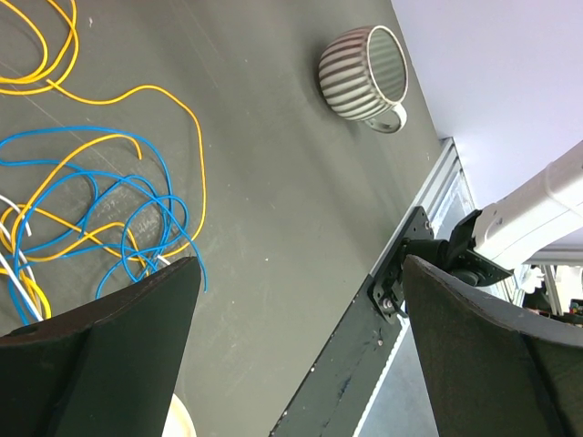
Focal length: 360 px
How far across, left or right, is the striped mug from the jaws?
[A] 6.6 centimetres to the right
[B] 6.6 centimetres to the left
A
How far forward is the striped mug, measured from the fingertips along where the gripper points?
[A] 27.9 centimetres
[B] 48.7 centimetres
A
